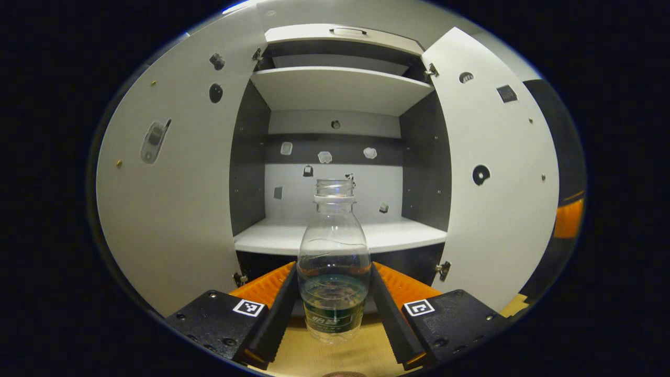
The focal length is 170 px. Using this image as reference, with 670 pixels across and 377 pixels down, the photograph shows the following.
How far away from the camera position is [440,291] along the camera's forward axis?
27.7 centimetres

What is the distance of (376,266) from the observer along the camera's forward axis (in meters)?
0.129

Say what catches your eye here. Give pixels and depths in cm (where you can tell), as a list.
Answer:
- clear uncapped bottle (333, 262)
- open cabinet (293, 234): 37.4 cm

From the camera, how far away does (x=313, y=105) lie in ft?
1.683

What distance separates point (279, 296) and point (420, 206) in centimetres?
48.7

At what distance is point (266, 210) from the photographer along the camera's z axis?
0.543 metres

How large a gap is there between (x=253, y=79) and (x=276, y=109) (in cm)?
21.4

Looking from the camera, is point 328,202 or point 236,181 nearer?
point 328,202

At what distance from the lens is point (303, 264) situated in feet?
0.350

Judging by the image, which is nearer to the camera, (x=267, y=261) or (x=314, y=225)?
(x=314, y=225)

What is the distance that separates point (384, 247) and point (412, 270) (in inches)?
10.76

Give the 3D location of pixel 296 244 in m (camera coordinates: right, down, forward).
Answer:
(-0.072, 0.117, 0.302)

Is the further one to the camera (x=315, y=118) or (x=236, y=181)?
(x=315, y=118)

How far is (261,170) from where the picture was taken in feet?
1.650

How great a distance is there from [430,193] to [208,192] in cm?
50.6

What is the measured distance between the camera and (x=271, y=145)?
530 mm

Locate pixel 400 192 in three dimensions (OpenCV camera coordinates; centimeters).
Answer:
(24.6, 0.5, 58.6)

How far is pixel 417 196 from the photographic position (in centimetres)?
48.3
